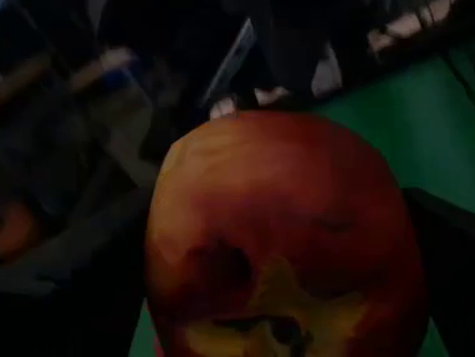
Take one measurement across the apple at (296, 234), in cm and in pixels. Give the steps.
Real size ~ 5.6 cm
Edges: (147, 234), (413, 234)
Size in pixels = 413 - 147 = 266 px
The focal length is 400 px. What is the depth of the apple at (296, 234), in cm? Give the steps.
Depth = focal length * real size / size in pixels = 400 * 5.6 / 266 = 8.4 cm
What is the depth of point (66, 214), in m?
2.69
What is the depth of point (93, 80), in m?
3.27
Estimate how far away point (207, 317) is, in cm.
7.6
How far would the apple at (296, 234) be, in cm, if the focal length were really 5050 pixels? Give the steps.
Depth = focal length * real size / size in pixels = 5050 * 5.6 / 266 = 106.3 cm
